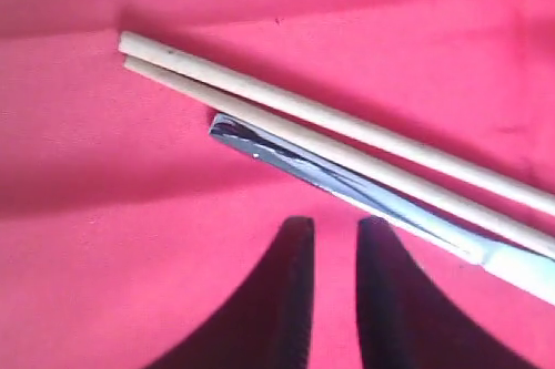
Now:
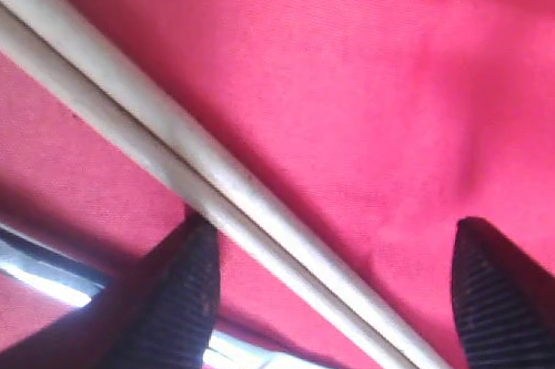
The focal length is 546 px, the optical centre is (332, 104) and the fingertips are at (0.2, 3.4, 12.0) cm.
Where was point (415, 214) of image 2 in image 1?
out of view
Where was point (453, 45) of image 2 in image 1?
[540, 14]
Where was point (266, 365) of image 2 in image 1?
[492, 254]
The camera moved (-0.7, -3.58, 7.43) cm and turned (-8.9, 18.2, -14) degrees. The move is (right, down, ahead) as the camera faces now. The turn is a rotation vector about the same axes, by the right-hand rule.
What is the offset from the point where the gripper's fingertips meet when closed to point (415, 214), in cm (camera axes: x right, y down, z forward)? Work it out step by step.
Same point in image 1: out of view, so can't triangulate
Depth by eye ≈ 13.2 cm
Right of the camera = (x - centre x) × depth / focal length = (415 - 332) × 13.2 / 546 = 2.0 cm
Down from the camera = (y - centre y) × depth / focal length = (214 - 104) × 13.2 / 546 = 2.7 cm
From the fingertips = (right, down, depth) - fingertips = (2.0, 2.7, 13.2) - (0.2, 3.4, 12.0) = (1.8, -0.7, 1.2) cm
If I closed now, would that point be between the fingertips? maybe
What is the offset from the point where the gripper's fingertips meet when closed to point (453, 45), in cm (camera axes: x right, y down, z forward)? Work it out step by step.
Same point in image 1: (540, 14)
Lens distortion: small
With the camera's turn undone = (540, 14) rotated by (8.9, -18.2, 14) degrees = (387, -35)
Shift in y = -35 - 45 = -80 px
Pixels from centre = -35 - 104 = -139 px
Depth = (focal length × move down - pixels from centre × move ahead) / shift = (546 × (-3.58) - (-139) × 7.43) / (-80) = (-1954.68 - (-1032.77)) / (-80) = -921.91 / (-80) = 11.5 cm
Right of the camera = (x - centre x) × depth / focal length = (453 - 332) × 11.5 / 546 = 2.5 cm
Down from the camera = (y - centre y) × depth / focal length = (45 - 104) × 11.5 / 546 = -1.2 cm
From the fingertips = (right, down, depth) - fingertips = (2.5, -1.2, 11.5) - (0.2, 3.4, 12.0) = (2.3, -4.6, -0.5) cm
If I closed now, would that point be between the fingertips? no
